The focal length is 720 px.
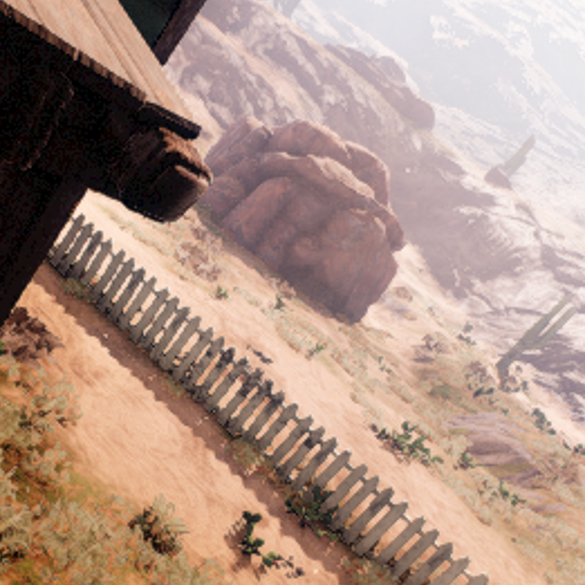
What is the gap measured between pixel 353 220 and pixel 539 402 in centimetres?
1860

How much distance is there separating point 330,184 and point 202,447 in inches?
739

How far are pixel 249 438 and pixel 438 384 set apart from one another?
17600 millimetres

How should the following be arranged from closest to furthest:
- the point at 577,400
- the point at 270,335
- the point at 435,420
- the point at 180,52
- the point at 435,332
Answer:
the point at 270,335 < the point at 435,420 < the point at 435,332 < the point at 577,400 < the point at 180,52

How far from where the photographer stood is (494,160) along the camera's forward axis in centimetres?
7777

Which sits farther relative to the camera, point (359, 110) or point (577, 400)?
point (359, 110)

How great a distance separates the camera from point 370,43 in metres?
84.4

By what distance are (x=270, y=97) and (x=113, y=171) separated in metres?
52.0

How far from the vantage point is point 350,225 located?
27061 millimetres

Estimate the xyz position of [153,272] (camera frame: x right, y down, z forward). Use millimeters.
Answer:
(-3108, -397, 15741)

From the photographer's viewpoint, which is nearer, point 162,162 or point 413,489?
point 162,162

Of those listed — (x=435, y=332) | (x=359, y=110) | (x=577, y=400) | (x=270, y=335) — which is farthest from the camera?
(x=359, y=110)

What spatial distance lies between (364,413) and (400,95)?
2101 inches

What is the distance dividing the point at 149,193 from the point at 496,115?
3508 inches

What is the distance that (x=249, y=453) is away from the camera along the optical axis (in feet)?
33.6

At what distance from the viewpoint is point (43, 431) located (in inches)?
281

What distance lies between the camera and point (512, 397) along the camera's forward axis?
3386 cm

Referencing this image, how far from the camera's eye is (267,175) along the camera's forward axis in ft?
94.5

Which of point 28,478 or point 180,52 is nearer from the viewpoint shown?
point 28,478

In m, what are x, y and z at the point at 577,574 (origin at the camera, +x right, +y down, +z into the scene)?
(5.53, 5.71, 14.99)

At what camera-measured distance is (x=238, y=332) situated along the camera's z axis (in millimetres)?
14936

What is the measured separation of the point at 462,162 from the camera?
64.5m

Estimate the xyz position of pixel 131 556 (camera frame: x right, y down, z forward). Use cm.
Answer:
(-151, 250, 635)
